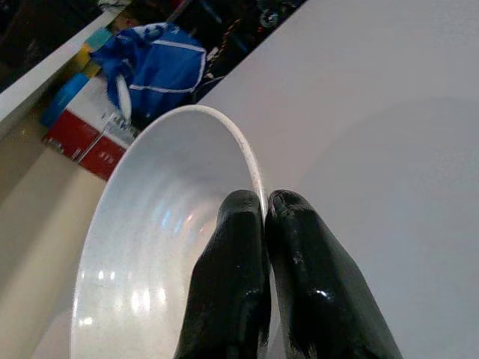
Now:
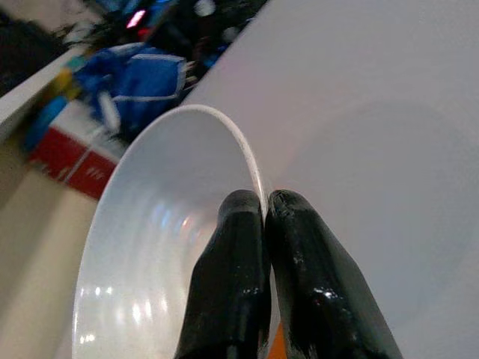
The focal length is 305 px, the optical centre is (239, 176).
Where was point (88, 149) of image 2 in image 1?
[101, 134]
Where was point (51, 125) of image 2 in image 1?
[67, 107]
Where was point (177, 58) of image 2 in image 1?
[198, 49]
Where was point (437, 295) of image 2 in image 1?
out of view
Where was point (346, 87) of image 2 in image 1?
hidden
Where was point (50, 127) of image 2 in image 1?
[66, 109]
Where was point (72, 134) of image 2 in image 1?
[86, 118]
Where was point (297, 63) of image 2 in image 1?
[287, 144]
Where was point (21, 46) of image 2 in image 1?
[47, 14]
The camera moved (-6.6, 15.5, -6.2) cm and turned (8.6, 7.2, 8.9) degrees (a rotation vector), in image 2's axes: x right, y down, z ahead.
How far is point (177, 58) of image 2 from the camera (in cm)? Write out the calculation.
Same point in image 1: (198, 49)
Lens distortion: small
Without the rotation = (198, 49) rotated by (-8.6, -7.2, -8.9) degrees = (146, 108)
Disparity in y = 108 − 58 = 50 px
Pixels from centre = 108 − 176 = -68 px
Depth = (focal length × move down − pixels from centre × move ahead) / disparity = (305 × 15.5 − (-68) × (-6.2)) / 50 = (4727.5 − 421.6) / 50 = 4305.9 / 50 = 86.1 cm
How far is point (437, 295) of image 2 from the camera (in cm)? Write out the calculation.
Same point in image 1: out of view, so can't triangulate
Estimated depth ≈ 14.6 cm
